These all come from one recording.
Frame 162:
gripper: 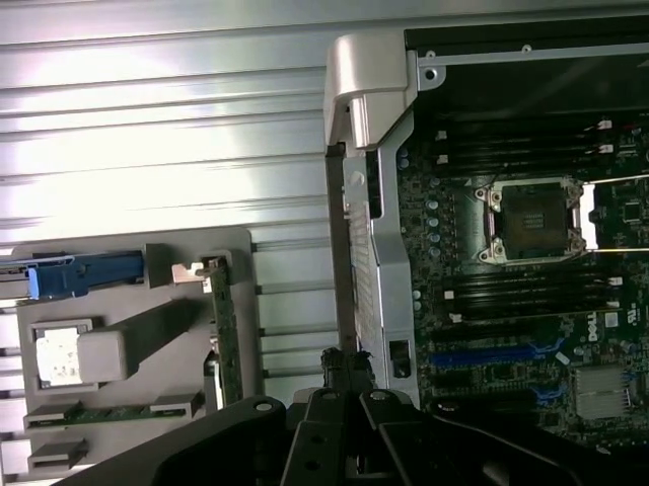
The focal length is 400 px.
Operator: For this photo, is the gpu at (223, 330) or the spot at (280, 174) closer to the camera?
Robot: the gpu at (223, 330)
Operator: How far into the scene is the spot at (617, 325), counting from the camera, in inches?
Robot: 14 inches
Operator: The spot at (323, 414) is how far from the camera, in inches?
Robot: 4 inches
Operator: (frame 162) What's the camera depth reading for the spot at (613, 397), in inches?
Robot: 14 inches
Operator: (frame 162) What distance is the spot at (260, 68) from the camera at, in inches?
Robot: 14 inches
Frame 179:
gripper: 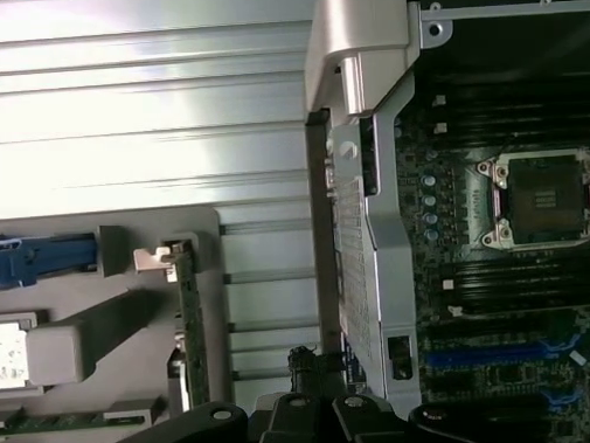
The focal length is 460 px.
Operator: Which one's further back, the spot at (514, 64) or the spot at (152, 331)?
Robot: the spot at (152, 331)
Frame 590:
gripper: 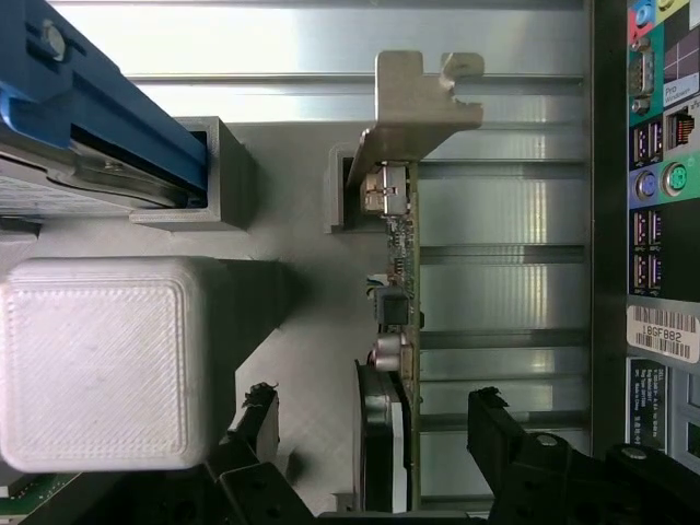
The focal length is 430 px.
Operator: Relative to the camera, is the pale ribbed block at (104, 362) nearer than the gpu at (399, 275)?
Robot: yes
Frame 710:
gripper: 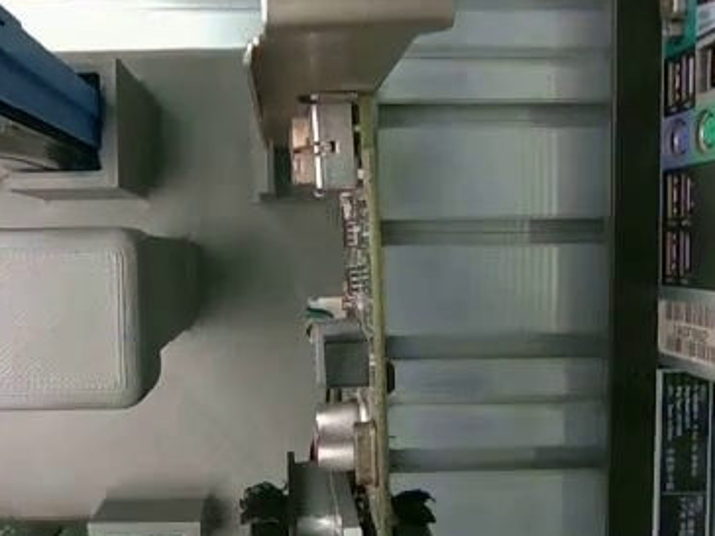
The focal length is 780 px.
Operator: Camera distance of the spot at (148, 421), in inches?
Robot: 10 inches
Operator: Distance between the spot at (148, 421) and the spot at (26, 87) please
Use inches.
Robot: 5 inches
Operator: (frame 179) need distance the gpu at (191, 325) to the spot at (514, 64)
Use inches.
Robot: 11 inches
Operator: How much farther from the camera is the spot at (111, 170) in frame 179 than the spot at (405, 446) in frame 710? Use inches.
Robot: 4 inches
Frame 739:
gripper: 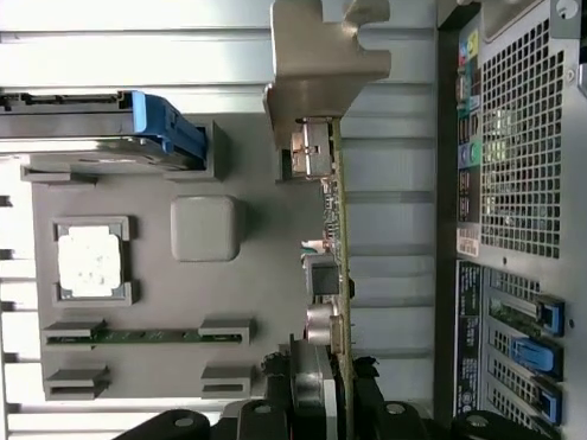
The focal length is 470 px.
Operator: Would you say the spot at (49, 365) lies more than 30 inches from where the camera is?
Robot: no
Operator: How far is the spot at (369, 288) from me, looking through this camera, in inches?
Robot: 14 inches
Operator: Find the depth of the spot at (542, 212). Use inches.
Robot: 9 inches
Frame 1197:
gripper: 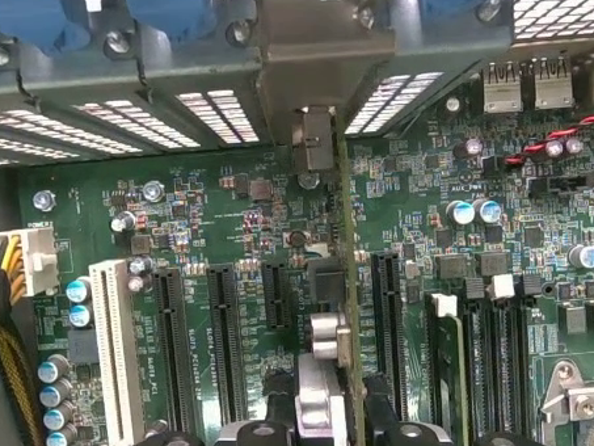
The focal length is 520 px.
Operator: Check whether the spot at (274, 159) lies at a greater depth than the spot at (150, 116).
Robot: yes
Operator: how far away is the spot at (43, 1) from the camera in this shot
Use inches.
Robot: 3 inches
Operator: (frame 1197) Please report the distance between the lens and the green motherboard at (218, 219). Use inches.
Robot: 8 inches
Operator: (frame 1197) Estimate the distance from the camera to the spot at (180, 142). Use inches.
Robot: 7 inches
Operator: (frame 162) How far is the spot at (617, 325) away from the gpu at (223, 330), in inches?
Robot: 14 inches
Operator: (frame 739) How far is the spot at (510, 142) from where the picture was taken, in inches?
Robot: 10 inches
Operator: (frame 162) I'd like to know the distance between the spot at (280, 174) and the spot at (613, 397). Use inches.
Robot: 14 inches
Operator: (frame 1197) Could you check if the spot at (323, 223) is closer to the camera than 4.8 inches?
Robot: no
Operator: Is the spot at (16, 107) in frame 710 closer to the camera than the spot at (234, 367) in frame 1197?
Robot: yes
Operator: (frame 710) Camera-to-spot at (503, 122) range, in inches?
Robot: 11 inches
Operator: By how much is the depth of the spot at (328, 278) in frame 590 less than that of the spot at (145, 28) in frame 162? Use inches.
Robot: 7 inches
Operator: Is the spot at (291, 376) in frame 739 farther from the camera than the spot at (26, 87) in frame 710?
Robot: no
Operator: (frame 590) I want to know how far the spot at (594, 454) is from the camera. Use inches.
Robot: 7 inches
